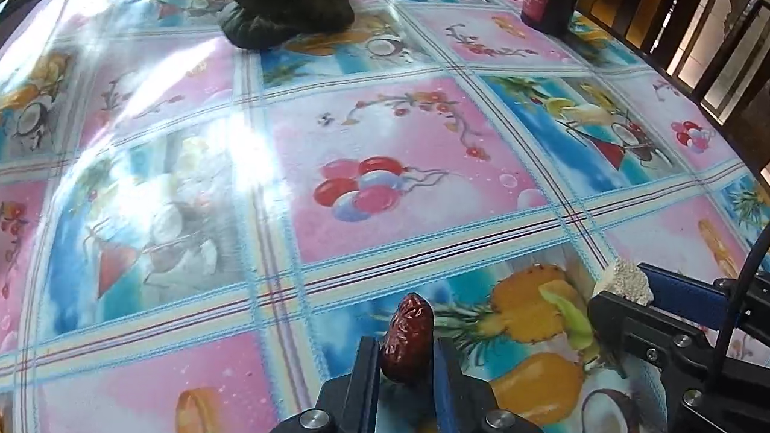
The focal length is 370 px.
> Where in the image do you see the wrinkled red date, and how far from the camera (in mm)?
(x=406, y=345), 118 mm
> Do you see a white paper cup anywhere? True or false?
false
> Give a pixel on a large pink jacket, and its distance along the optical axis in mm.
large pink jacket not visible
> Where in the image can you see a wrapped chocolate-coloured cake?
wrapped chocolate-coloured cake not found
